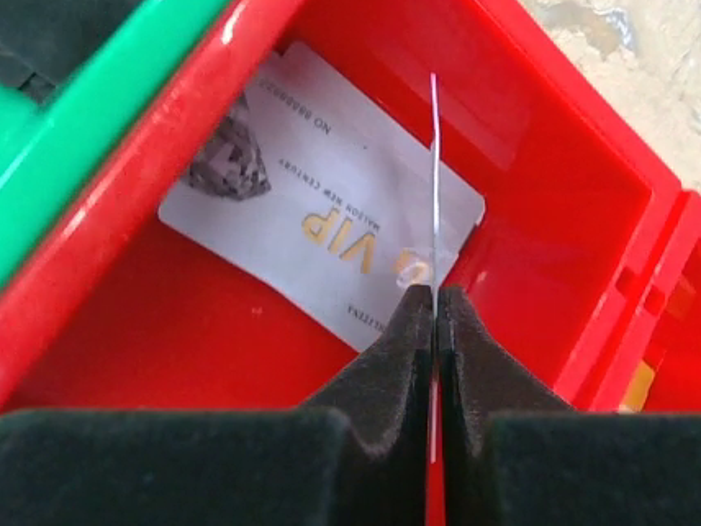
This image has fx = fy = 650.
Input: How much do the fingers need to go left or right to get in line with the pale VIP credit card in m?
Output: Looks like 0.04 m to the left.
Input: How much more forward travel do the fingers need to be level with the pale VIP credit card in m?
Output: I'd say 0.05 m.
